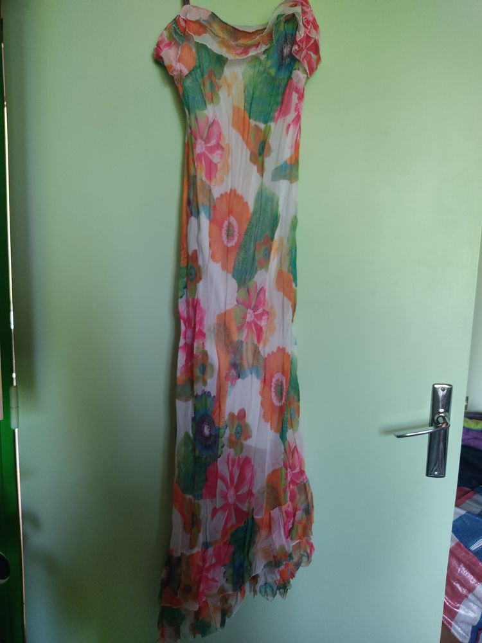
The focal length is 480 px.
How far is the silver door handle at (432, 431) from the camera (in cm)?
91.3
